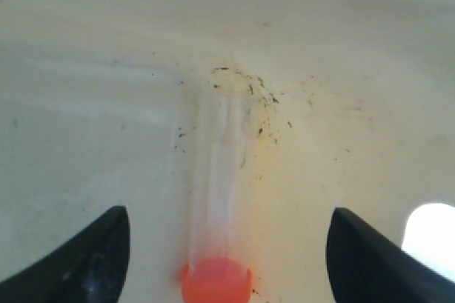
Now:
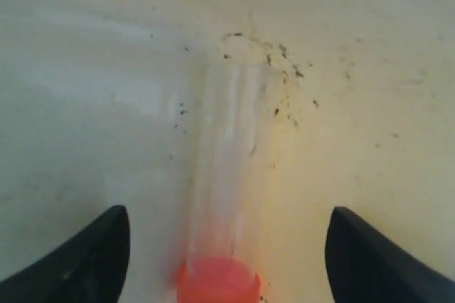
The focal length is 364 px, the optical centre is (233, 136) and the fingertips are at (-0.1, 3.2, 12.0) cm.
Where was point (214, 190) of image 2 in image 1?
[210, 200]
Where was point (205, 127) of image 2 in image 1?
[200, 147]
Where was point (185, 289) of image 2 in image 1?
[188, 285]
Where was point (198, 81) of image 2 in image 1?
[193, 108]
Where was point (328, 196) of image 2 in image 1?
[304, 202]
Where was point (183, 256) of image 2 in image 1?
[185, 258]
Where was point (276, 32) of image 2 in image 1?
[254, 68]
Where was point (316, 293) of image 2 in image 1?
[298, 284]
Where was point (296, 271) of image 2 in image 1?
[281, 266]
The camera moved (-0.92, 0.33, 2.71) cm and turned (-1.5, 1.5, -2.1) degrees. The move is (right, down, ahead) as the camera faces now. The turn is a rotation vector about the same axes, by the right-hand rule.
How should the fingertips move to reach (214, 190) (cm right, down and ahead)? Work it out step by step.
Match in image 1: (210, 200)
Lens distortion: small
Without the rotation = (210, 200) rotated by (1.5, -1.5, 2.1) degrees = (198, 189)
Disparity in x = 198 − 214 = -16 px
Pixels from centre = 198 − 233 = -35 px
Depth = (focal length × move right − pixels from centre × move ahead) ÷ disparity = (364 × (-0.92) − (-35) × 2.71) ÷ (-16) = (-334.88 − (-94.85)) ÷ (-16) = -240.03 ÷ (-16) = 15.0 cm
Right of the camera = (x − centre x) × depth ÷ focal length = (214 − 233) × 15.0 ÷ 364 = -0.8 cm
Down from the camera = (y − centre y) × depth ÷ focal length = (190 − 136) × 15.0 ÷ 364 = 2.2 cm
Offset = (right, down, depth) − fingertips = (-0.8, 2.2, 15.0) − (-0.1, 3.2, 12.0) = (-0.7, -1.0, 3.0) cm
If I closed now, would that point be between the fingertips? no
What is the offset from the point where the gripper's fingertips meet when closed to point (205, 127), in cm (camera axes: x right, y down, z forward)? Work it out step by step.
Match in image 1: (200, 147)
Lens distortion: small
Without the rotation = (200, 147) rotated by (1.5, -1.5, 2.1) degrees = (190, 136)
Disparity in x = 190 − 205 = -15 px
Pixels from centre = 190 − 233 = -43 px
Depth = (focal length × move right − pixels from centre × move ahead) ÷ disparity = (364 × (-0.92) − (-43) × 2.71) ÷ (-15) = (-334.88 − (-116.53)) ÷ (-15) = -218.35 ÷ (-15) = 14.6 cm
Right of the camera = (x − centre x) × depth ÷ focal length = (205 − 233) × 14.6 ÷ 364 = -1.1 cm
Down from the camera = (y − centre y) × depth ÷ focal length = (127 − 136) × 14.6 ÷ 364 = -0.4 cm
Offset = (right, down, depth) − fingertips = (-1.1, -0.4, 14.6) − (-0.1, 3.2, 12.0) = (-1.0, -3.6, 2.6) cm
If I closed now, would that point be between the fingertips? no
